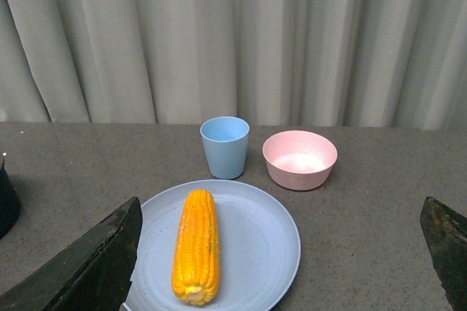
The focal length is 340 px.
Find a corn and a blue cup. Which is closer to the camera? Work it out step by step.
Corn: at (196, 244), depth: about 37.6 cm
Blue cup: at (225, 146), depth: about 50.7 cm
Comparison: 37.6 < 50.7
Closer: corn
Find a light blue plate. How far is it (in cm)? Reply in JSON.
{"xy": [263, 257], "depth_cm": 41.5}
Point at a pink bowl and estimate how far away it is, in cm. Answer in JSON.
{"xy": [299, 160], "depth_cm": 59.0}
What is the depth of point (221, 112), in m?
0.70
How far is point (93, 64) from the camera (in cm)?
66.5
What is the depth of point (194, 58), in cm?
63.8
